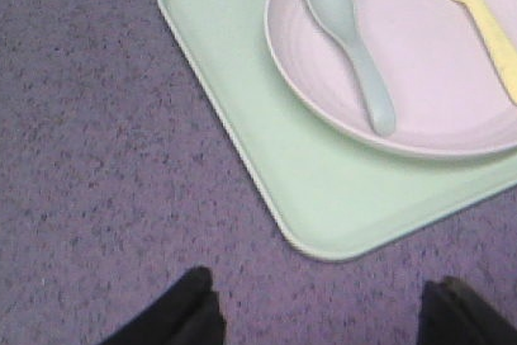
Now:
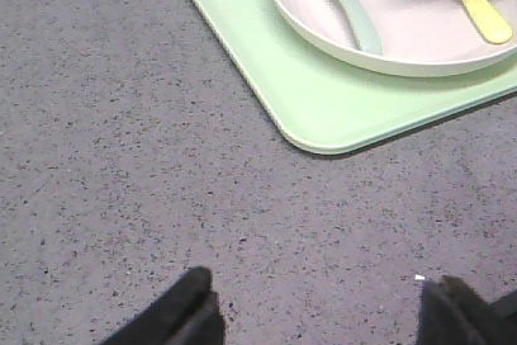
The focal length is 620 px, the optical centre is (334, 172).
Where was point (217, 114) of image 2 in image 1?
[209, 203]
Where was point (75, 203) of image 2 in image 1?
[50, 329]
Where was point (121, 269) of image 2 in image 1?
out of view
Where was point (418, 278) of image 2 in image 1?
out of view
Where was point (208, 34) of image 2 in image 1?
[198, 91]
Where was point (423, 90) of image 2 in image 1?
[441, 168]
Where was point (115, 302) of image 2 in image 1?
out of view
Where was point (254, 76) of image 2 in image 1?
[250, 152]
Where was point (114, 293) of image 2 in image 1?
out of view
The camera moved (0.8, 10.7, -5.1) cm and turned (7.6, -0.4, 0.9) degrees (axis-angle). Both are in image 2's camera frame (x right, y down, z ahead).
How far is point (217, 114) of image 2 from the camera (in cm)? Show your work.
Same point in image 1: (209, 203)
Lens distortion: small
With the camera's turn undone = (209, 203) rotated by (-7.6, 0.4, -0.9) degrees = (213, 288)
Shift in y = 288 − 114 = 174 px
Pixels from centre = 288 − 172 = 116 px
Depth = (focal length × move down − pixels from centre × move ahead) ÷ shift = (620 × 10.7 − 116 × (-5.1)) ÷ 174 = (6634 − (-591.6)) ÷ 174 = 7225.6 ÷ 174 = 41.5 cm
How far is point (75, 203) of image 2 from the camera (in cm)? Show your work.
Same point in image 1: (50, 329)
Lens distortion: small
With the camera's turn undone = (50, 329) rotated by (-7.6, 0.4, -0.9) degrees = (46, 424)
Shift in y = 424 − 203 = 221 px
Pixels from centre = 424 − 172 = 252 px
Depth = (focal length × move down − pixels from centre × move ahead) ÷ shift = (620 × 10.7 − 252 × (-5.1)) ÷ 221 = (6634 − (-1285.2)) ÷ 221 = 7919.2 ÷ 221 = 35.8 cm
